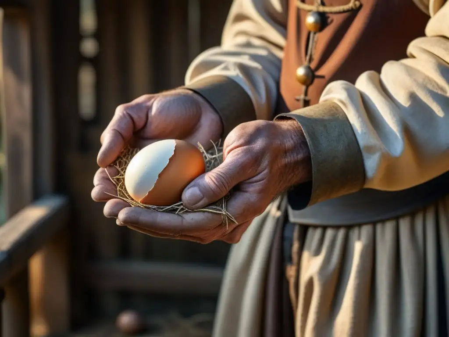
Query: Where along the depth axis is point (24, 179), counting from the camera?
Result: Around 115.9 centimetres
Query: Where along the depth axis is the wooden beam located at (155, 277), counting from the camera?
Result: Around 122.5 centimetres
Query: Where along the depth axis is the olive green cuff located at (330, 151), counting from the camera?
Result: Around 62.6 centimetres
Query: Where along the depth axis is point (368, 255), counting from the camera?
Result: Around 68.6 centimetres
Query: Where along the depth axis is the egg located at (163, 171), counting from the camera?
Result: Around 66.4 centimetres
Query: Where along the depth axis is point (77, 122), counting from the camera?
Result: Around 122.2 centimetres
